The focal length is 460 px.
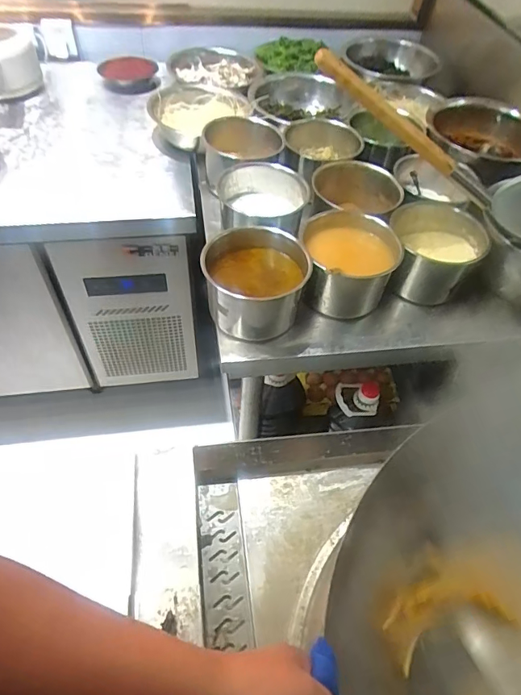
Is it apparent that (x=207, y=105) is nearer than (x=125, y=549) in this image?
Yes

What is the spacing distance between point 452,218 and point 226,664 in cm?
79.4

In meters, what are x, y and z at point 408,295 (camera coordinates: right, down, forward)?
(0.280, -0.099, 0.870)

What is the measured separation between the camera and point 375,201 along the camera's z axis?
97.5 cm

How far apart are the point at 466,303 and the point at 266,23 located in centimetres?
99.9

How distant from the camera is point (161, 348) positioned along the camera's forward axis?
1.309 m

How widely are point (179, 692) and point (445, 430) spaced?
0.312 metres

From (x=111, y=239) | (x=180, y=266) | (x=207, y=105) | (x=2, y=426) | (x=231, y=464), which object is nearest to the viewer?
(x=231, y=464)

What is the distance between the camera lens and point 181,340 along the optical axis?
129.4cm

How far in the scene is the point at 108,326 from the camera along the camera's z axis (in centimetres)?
121.0

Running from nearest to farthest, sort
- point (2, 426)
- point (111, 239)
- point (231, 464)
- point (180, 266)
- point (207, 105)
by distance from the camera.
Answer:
point (231, 464), point (111, 239), point (180, 266), point (207, 105), point (2, 426)

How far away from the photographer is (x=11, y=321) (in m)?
1.086

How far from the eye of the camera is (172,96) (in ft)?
3.822

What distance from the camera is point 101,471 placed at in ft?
4.775

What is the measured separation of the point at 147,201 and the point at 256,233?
0.475m

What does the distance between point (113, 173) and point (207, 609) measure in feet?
3.006

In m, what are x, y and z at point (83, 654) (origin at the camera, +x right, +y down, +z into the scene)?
(-0.118, 0.205, 0.307)

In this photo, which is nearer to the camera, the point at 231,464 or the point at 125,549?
the point at 231,464

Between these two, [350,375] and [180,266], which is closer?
[180,266]

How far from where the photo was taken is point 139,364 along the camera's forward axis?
1342mm

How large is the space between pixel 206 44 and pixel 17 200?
25.26 inches

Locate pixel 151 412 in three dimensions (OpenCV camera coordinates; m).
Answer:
(-0.396, 0.235, 1.666)

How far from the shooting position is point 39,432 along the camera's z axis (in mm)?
1437
